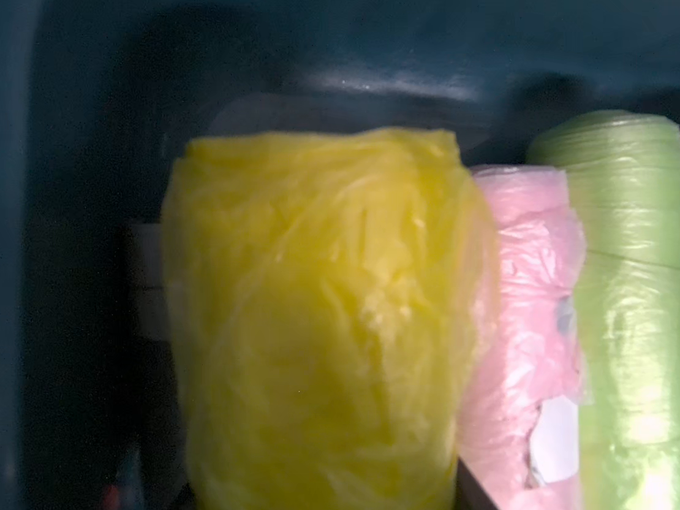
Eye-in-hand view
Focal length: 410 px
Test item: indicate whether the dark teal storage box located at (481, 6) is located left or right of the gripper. Easy: right.
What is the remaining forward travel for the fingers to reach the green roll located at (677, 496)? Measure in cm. The green roll located at (677, 496) is 1.6 cm ahead.
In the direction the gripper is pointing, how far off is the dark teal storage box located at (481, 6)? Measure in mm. Close to 72 mm.
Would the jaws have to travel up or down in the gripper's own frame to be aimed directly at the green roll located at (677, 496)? In the tool frame, the vertical direction toward the green roll located at (677, 496) is down.
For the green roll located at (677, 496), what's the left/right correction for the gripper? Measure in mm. Around 106 mm right.
